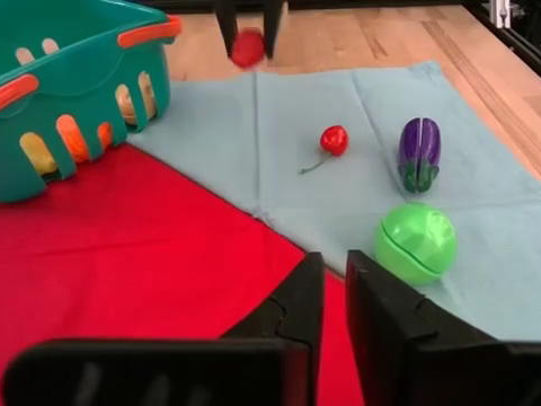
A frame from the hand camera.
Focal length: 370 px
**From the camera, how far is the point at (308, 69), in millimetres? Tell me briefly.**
Seen from the camera, the point at (308, 69) lies at a depth of 444mm.

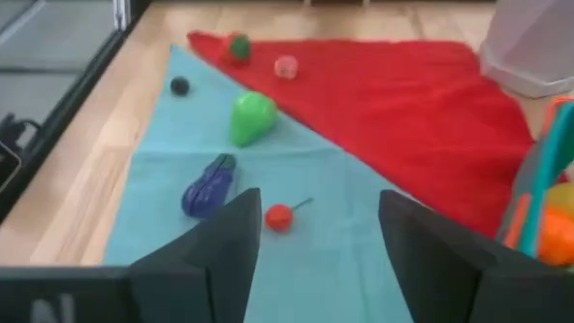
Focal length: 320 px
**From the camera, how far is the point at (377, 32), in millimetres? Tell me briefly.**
Seen from the camera, the point at (377, 32) lies at a depth of 510mm.

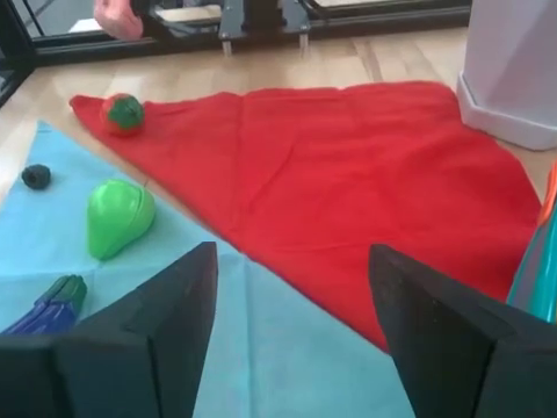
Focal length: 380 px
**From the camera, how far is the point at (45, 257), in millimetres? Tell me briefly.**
Seen from the camera, the point at (45, 257) lies at a depth of 286mm.

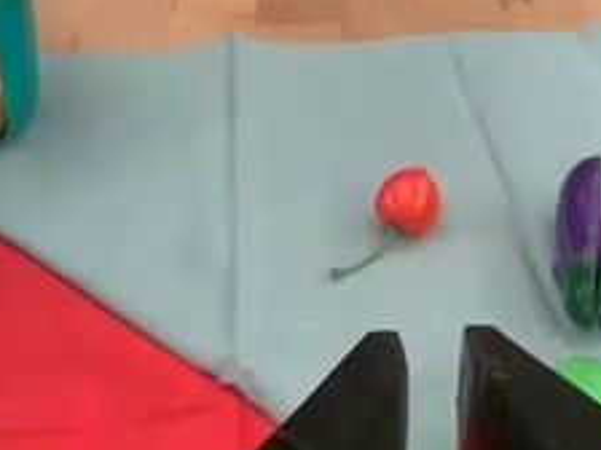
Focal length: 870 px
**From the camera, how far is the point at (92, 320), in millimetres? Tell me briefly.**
Seen from the camera, the point at (92, 320) lies at a depth of 297mm.

